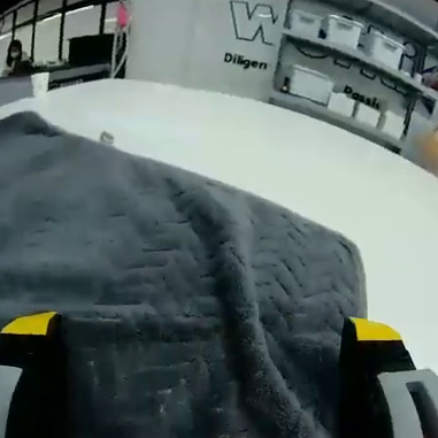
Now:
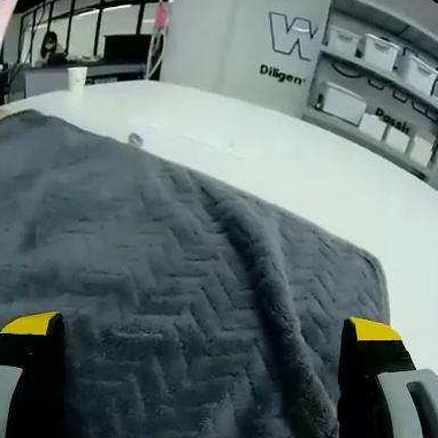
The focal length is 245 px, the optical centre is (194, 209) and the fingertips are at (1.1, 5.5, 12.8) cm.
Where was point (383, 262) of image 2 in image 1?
[358, 245]
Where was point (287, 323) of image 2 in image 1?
[243, 308]
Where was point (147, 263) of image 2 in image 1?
[109, 256]
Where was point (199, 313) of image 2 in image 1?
[159, 301]
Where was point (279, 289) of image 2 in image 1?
[239, 274]
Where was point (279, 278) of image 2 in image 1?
[239, 263]
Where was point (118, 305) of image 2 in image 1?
[82, 296]
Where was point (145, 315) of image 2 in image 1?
[105, 305]
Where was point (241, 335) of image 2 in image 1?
[200, 321]
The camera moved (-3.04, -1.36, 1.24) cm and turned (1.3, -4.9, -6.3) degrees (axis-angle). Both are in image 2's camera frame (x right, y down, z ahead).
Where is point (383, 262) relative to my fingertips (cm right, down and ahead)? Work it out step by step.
Match in image 1: (358, 245)
Lens distortion: too large to triangulate
Depth ≈ 21.6 cm
Right of the camera ≈ 21.8 cm
Down from the camera ≈ 6.1 cm
From the fingertips = (right, down, depth) - fingertips = (21.8, 6.1, 21.6) - (1.1, 5.5, 12.8) = (20.7, 0.6, 8.8) cm
Between the fingers? no
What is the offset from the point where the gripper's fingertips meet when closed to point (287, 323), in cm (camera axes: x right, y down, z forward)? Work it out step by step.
Match in image 1: (243, 308)
Lens distortion: too large to triangulate
Depth ≈ 13.3 cm
Right of the camera ≈ 5.8 cm
Down from the camera ≈ 7.1 cm
From the fingertips = (right, down, depth) - fingertips = (5.8, 7.1, 13.3) - (1.1, 5.5, 12.8) = (4.7, 1.6, 0.5) cm
Between the fingers? maybe
